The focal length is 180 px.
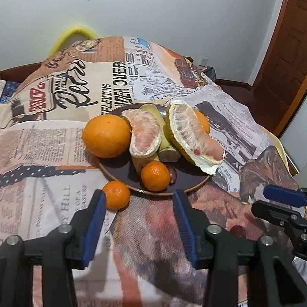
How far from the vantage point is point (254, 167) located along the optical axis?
310 millimetres

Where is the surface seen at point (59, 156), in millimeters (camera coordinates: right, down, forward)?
(-134, 5, 236)

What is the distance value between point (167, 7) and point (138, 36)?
1.227 feet

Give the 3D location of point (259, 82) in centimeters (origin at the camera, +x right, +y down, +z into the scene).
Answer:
(139.1, -89.8, 194.5)

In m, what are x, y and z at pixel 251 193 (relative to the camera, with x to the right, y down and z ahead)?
(0.156, 0.063, 0.255)

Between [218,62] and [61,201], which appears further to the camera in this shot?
[218,62]

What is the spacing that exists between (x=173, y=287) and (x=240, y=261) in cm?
12.2

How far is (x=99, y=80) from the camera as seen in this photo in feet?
1.522

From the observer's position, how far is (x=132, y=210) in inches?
8.19

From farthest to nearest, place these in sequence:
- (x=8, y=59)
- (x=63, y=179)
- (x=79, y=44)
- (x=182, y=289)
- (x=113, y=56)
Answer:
(x=8, y=59) > (x=79, y=44) > (x=113, y=56) > (x=63, y=179) > (x=182, y=289)

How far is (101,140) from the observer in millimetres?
214

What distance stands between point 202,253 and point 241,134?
0.386m

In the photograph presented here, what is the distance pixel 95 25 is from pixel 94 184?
1.428 metres

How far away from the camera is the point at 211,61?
174.7 centimetres

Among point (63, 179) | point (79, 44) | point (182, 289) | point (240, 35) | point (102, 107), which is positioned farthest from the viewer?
point (240, 35)

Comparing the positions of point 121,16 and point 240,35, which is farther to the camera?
point 240,35

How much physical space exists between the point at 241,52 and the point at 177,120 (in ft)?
7.036

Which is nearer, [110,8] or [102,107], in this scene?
[102,107]

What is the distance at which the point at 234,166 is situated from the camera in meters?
0.290

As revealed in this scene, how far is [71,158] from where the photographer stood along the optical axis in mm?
238

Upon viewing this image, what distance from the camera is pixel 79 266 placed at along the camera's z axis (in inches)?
2.46

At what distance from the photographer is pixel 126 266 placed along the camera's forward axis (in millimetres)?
158

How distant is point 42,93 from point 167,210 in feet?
1.181
